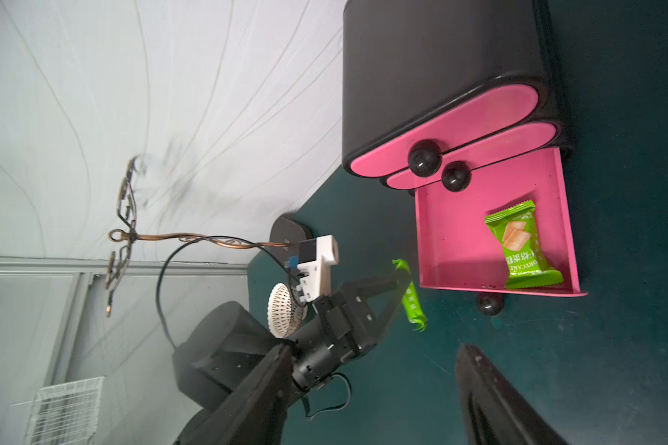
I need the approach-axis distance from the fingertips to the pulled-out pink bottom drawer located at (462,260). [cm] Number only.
21.8

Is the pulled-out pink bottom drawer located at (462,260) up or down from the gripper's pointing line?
down

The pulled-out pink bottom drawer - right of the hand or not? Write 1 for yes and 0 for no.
1

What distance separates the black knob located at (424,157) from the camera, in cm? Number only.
22.4

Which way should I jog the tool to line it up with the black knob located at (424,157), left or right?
right

